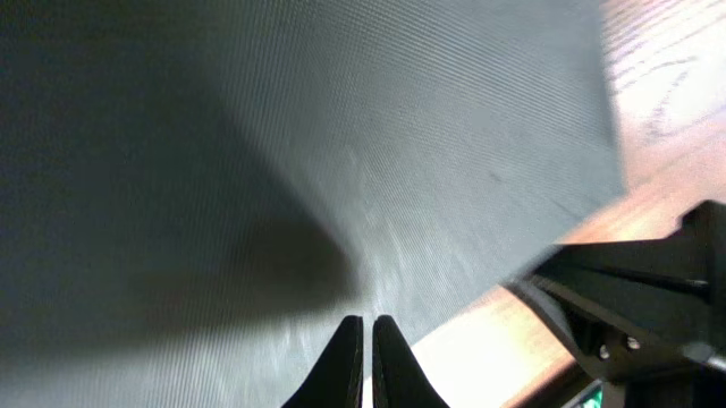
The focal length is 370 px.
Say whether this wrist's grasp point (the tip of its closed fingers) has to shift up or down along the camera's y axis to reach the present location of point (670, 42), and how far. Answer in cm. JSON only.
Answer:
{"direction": "up", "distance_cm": 13.9}

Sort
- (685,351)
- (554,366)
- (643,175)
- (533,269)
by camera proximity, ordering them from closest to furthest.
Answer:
1. (685,351)
2. (533,269)
3. (643,175)
4. (554,366)

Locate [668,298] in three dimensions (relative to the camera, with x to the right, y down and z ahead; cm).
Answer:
(11.2, 3.5, 13.4)

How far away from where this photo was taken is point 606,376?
16.7 centimetres

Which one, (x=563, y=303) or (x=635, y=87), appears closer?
(x=563, y=303)

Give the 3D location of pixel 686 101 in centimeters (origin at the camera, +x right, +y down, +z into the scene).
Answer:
(23.1, -7.4, 26.2)

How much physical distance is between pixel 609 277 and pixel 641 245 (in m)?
0.02

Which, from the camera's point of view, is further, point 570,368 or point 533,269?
point 570,368

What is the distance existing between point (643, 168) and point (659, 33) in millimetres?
92

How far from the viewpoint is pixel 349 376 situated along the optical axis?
6.5 cm

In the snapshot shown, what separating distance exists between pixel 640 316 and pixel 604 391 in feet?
0.20

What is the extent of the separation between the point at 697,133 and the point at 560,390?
234 millimetres

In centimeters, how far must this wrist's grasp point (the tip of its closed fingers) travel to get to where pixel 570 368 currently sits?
30.9

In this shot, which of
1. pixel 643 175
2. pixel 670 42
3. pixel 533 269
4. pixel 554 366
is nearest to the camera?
pixel 533 269

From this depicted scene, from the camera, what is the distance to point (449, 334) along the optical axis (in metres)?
0.25

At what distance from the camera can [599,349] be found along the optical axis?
0.16m

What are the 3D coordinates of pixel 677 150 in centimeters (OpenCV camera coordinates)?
(23.8, -4.1, 27.7)

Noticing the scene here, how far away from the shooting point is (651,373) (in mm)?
145

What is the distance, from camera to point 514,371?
292 millimetres

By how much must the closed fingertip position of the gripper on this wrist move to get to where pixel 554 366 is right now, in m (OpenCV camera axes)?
(0.162, 0.105, 0.217)

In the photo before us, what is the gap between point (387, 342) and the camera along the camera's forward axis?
0.249 ft

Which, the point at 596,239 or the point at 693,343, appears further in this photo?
the point at 596,239

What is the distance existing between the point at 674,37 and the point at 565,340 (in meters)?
0.21

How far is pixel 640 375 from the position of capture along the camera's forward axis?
0.493 feet

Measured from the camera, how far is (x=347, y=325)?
8.6 cm

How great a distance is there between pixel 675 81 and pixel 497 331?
21.4 centimetres
